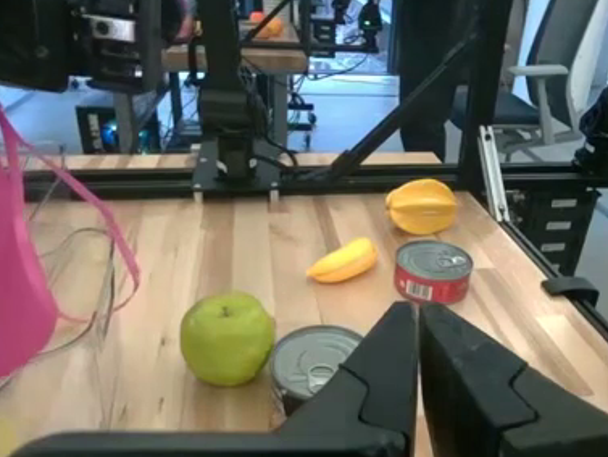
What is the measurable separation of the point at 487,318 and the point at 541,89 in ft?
6.624

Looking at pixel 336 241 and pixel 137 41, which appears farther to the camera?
pixel 336 241

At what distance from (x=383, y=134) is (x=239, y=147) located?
0.208 m

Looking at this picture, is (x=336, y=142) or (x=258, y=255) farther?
(x=336, y=142)

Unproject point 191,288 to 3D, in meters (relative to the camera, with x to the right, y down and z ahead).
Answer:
(-0.117, 0.063, 0.574)

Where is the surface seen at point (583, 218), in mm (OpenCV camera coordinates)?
(475, -17, 835)

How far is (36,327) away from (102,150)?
8.072 feet

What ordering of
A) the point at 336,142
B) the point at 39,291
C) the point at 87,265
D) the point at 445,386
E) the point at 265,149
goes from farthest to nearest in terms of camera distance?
the point at 336,142, the point at 265,149, the point at 87,265, the point at 39,291, the point at 445,386

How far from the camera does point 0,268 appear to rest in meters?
0.254

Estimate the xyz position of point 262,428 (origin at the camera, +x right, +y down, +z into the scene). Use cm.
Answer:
(-3.1, 15.2, 40.2)

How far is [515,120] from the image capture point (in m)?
2.318

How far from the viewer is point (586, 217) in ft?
2.736

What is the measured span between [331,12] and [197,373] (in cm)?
244.3

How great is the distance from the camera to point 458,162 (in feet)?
2.649

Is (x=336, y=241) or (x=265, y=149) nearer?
(x=336, y=241)

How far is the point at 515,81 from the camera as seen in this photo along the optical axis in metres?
2.579

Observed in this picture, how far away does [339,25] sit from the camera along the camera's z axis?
2.514m

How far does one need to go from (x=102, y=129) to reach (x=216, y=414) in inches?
93.40

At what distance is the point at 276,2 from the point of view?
2.564 metres

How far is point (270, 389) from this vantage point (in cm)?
43.7

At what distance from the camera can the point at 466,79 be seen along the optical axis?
0.735 m

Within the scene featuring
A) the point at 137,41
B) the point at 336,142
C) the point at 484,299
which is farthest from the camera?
the point at 336,142

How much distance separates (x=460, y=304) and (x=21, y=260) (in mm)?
409
